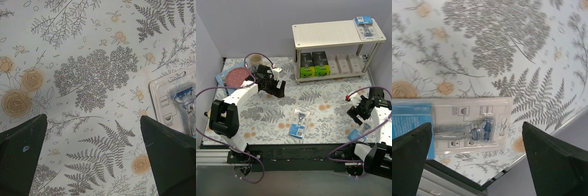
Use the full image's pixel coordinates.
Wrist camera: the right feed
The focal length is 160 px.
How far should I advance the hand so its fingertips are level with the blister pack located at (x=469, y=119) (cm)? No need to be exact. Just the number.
6
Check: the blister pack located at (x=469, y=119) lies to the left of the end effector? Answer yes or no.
yes
